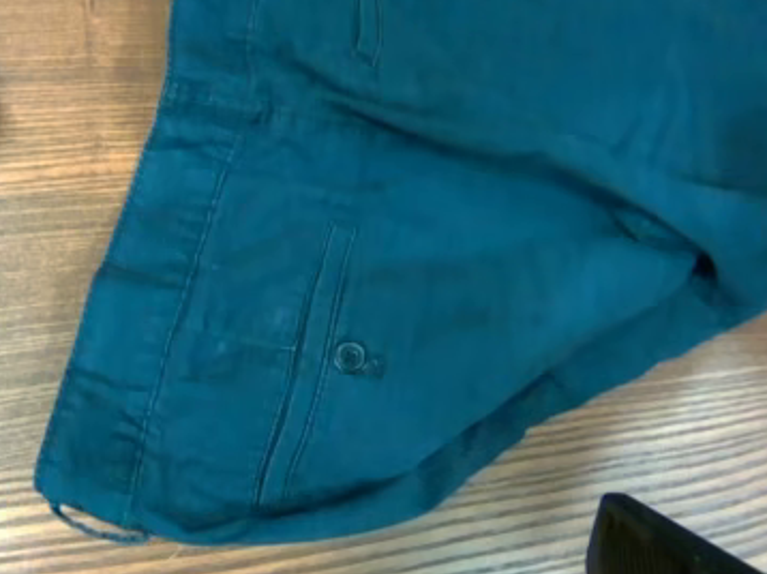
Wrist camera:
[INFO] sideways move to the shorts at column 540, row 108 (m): right 0.14
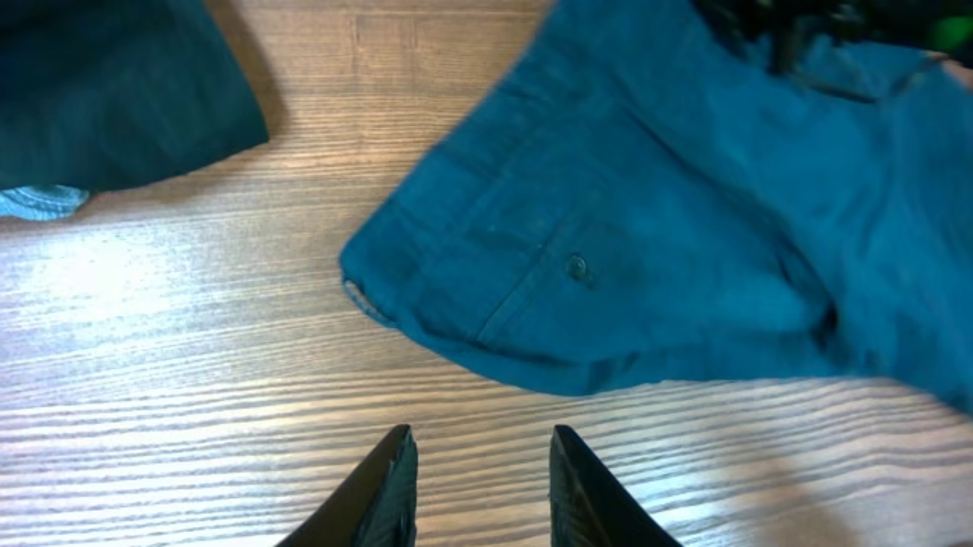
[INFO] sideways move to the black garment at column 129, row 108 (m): left 0.17
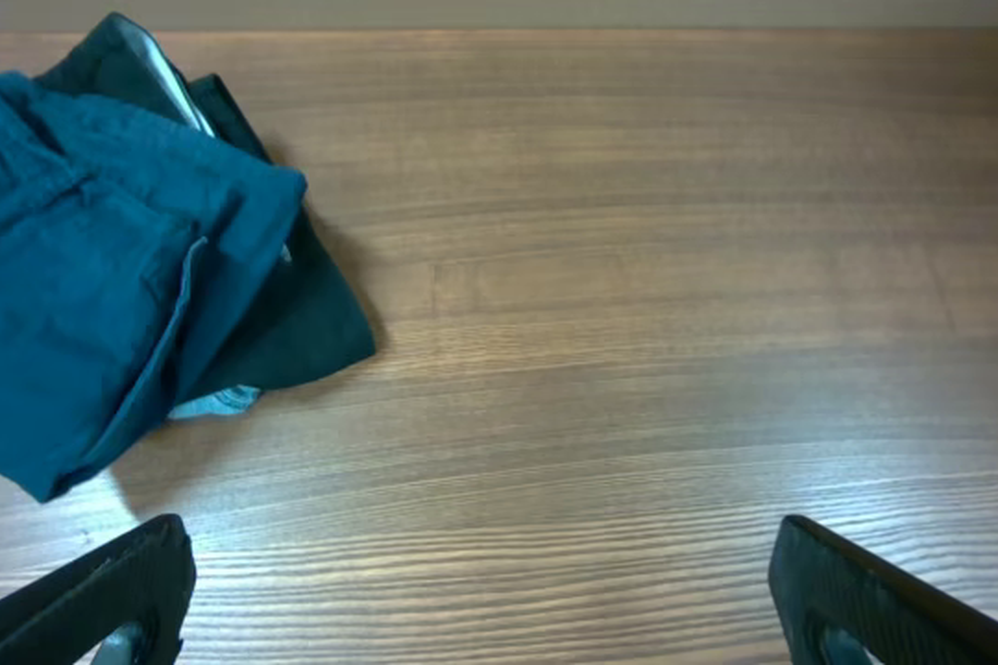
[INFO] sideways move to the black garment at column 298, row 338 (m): left 0.14
